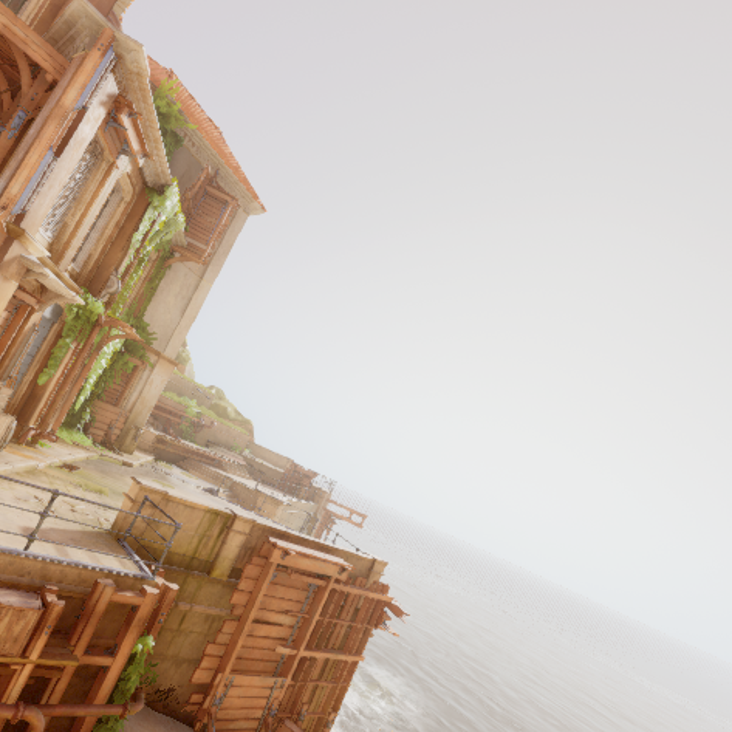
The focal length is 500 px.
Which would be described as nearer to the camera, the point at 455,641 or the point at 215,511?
the point at 215,511

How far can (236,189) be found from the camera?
23.0 meters

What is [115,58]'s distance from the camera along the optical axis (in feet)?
33.0

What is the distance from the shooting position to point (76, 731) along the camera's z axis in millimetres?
7111

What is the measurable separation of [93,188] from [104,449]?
34.6 ft

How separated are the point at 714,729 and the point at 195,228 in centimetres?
9730

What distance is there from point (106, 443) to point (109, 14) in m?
14.7

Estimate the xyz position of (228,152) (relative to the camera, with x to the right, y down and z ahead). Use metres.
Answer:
(-6.42, -9.72, 23.74)

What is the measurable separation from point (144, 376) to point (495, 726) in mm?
31672

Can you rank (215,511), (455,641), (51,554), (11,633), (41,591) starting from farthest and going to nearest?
(455,641), (215,511), (51,554), (41,591), (11,633)

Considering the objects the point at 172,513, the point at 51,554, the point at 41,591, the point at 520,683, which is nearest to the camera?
the point at 41,591

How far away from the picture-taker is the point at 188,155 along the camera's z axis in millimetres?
20799

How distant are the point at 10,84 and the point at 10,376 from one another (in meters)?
6.96

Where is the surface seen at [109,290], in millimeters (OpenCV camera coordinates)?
(-7815, -2214, 15066)

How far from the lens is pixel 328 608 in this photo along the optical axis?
1282cm

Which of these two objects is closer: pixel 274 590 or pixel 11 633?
pixel 11 633

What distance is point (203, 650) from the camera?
10.7 meters

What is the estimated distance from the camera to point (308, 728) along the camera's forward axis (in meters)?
13.1

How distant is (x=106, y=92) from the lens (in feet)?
35.5

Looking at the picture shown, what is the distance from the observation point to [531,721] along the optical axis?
35782mm

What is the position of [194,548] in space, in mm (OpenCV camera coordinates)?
(-3812, 4080, 10522)

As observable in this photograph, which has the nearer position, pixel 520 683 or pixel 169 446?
pixel 169 446

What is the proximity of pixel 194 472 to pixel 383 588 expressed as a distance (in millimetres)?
14873
